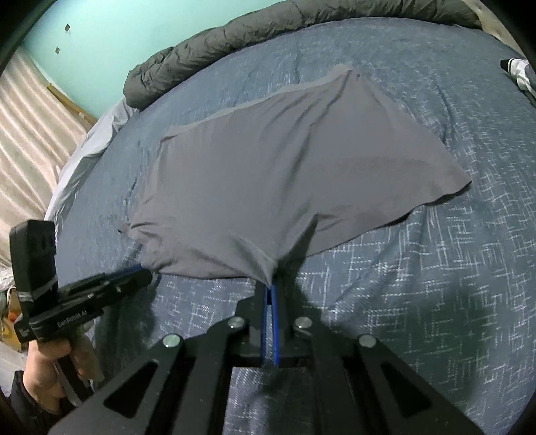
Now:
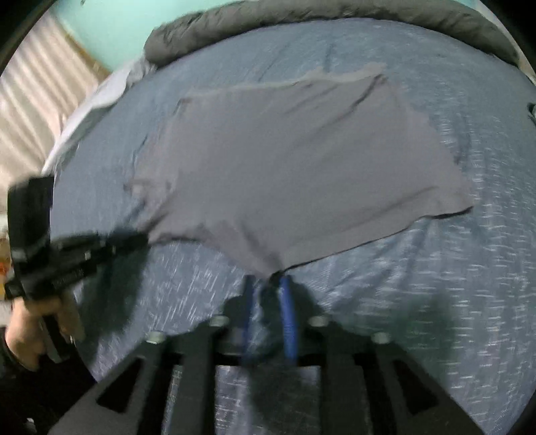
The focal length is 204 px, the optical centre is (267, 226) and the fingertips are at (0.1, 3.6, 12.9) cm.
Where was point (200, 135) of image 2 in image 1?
[184, 169]
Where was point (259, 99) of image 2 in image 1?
[237, 121]
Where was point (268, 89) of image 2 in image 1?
[244, 110]
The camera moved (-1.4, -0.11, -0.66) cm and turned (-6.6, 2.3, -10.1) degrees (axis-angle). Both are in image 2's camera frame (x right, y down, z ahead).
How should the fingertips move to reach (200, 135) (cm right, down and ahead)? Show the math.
Same point in image 1: (184, 169)
Lens distortion: too large to triangulate
Estimated depth ≈ 23.4 cm
Right of the camera ≈ -8.6 cm
Down from the camera ≈ -11.6 cm
Offset = (right, down, depth) - fingertips = (-8.6, -11.6, 23.4) - (0.1, 3.6, 12.9) = (-8.7, -15.2, 10.5) cm
Is that point where the fingertips would close? no
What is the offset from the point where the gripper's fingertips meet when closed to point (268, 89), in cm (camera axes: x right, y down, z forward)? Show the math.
Same point in image 1: (244, 110)
Lens distortion: too large to triangulate
Estimated depth ≈ 23.7 cm
Right of the camera ≈ 0.1 cm
Down from the camera ≈ -19.0 cm
Offset = (right, down, depth) - fingertips = (0.1, -19.0, 23.7) - (0.1, 3.6, 12.9) = (0.0, -22.6, 10.8) cm
Is that point where the fingertips would close? no
